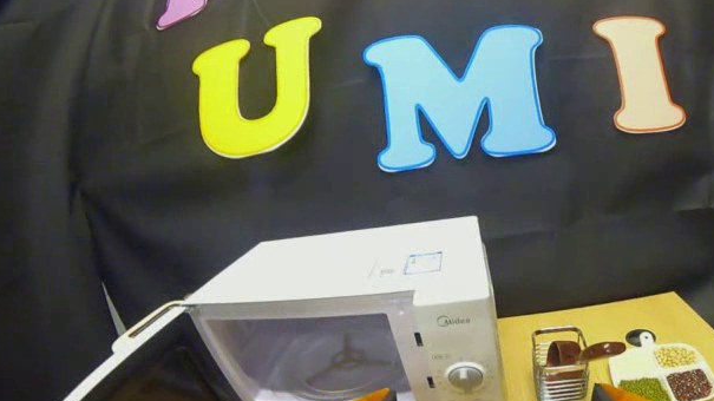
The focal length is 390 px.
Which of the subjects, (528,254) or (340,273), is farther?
(528,254)

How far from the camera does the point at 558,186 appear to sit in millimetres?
665

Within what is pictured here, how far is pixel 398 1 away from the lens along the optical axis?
2.241 feet

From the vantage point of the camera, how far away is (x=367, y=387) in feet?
1.699

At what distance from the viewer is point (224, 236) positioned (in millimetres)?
828

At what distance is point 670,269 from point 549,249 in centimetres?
29.8

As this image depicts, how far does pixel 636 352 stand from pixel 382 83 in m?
0.737

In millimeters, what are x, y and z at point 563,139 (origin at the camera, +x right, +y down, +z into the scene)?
(395, -146, 652)

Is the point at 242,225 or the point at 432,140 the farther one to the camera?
the point at 242,225

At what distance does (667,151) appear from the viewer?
0.579 metres

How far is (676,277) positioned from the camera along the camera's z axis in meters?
0.581

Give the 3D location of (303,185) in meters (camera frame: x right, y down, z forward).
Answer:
(-0.112, -0.035, 0.781)

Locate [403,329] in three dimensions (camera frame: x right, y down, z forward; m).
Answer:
(0.048, 0.172, 0.420)

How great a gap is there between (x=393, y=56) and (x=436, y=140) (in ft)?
0.717

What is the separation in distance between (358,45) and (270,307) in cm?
57.4

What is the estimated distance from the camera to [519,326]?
2.149ft

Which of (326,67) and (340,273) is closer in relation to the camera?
(340,273)

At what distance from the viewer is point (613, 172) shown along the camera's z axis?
24.63 inches

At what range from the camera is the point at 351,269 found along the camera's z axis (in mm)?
503

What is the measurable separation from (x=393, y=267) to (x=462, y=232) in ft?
0.526

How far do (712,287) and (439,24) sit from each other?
0.901m
